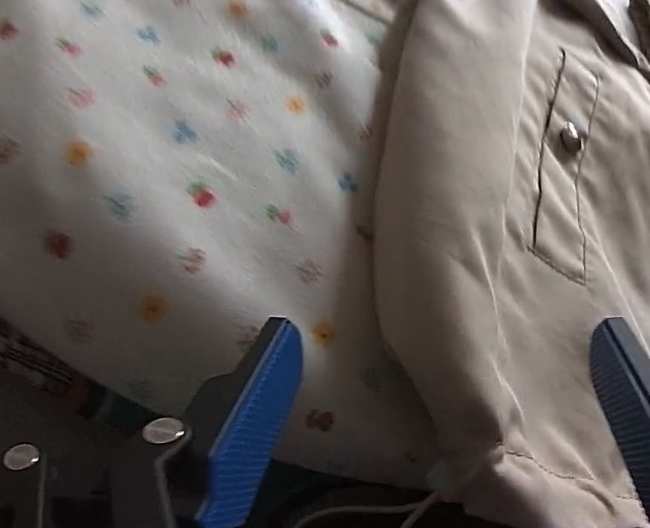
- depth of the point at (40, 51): 0.136 meters
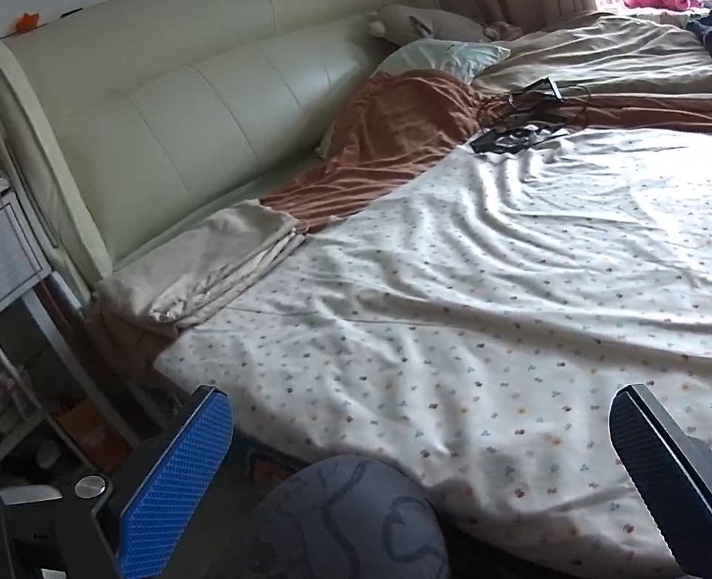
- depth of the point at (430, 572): 0.240 meters
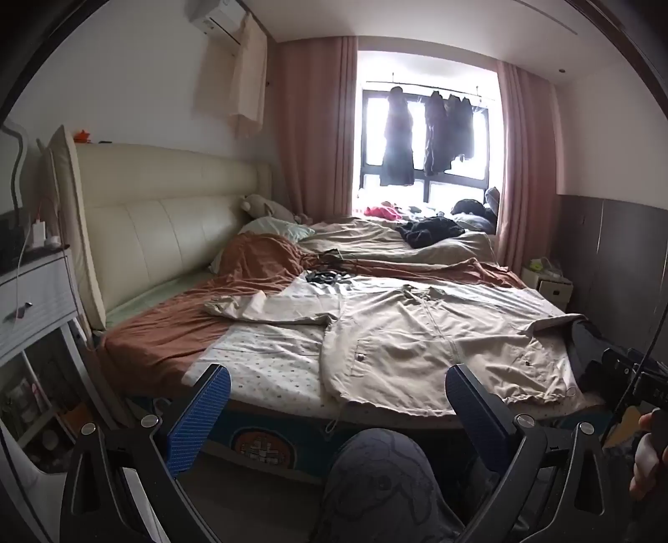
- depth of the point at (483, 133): 2.248 meters
